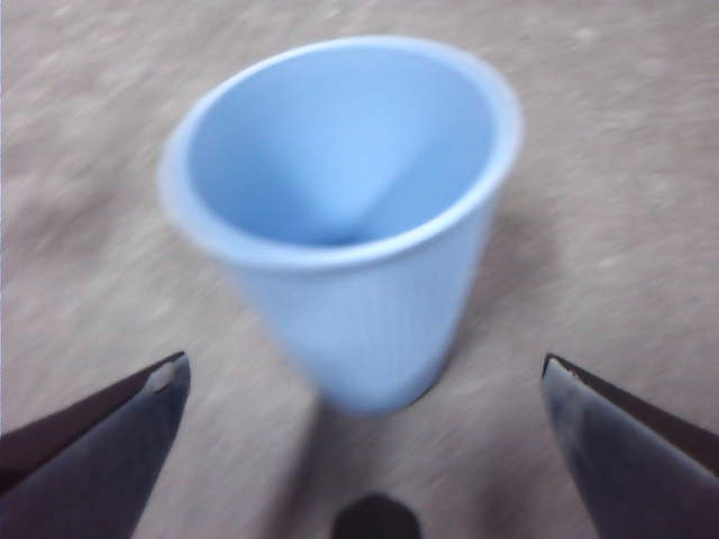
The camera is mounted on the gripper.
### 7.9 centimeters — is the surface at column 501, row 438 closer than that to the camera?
no

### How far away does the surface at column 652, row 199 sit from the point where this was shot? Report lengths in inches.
Its depth is about 9.4 inches.

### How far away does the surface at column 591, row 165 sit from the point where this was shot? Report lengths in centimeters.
It's roughly 25.7 centimeters from the lens.

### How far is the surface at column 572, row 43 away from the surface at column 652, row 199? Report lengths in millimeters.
About 142 millimeters apart.

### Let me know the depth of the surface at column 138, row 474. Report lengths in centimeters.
8.6 centimeters.

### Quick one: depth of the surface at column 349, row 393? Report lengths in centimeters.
I'd estimate 16.3 centimeters.

